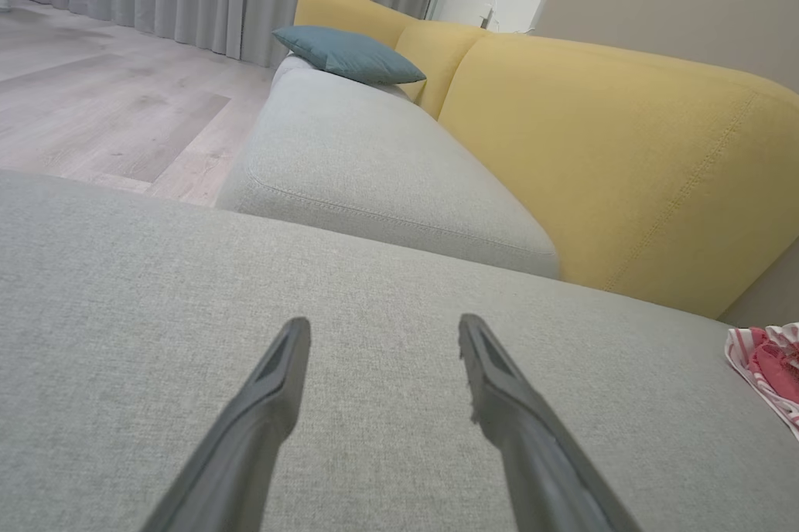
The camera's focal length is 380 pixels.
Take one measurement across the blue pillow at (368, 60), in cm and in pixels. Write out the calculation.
Physical size ~ 65.0 cm
Endpoints: (275, 30), (423, 78)
Size in the image = sqrt((423 - 275)**2 + (78 - 30)**2) = 156 px
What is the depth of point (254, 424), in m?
0.07
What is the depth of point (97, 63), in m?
1.82
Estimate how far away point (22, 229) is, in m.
0.24
